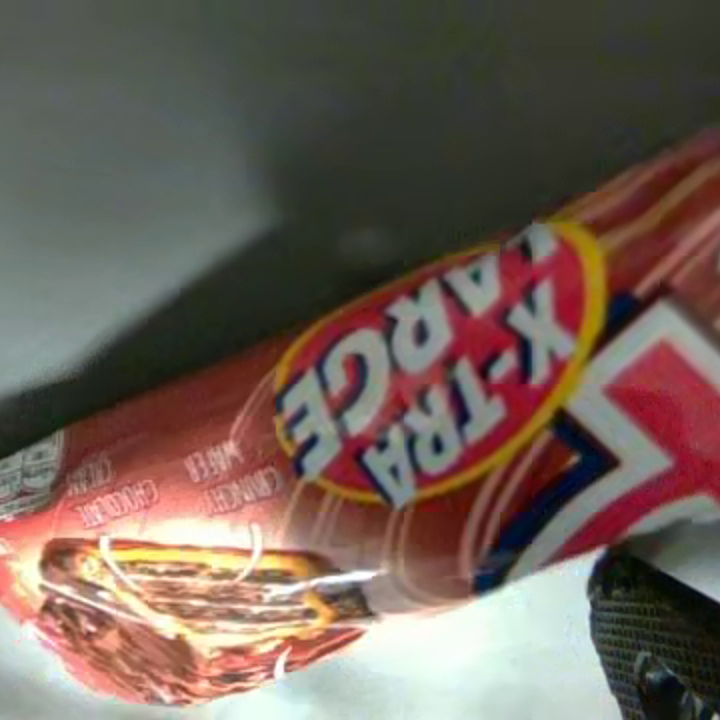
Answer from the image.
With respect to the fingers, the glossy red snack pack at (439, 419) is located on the right.
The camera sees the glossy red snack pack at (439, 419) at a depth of 6.7 cm.
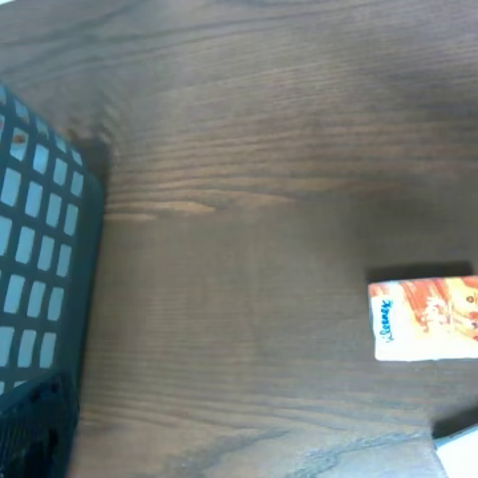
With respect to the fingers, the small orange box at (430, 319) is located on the right.
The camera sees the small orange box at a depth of 27.9 cm.
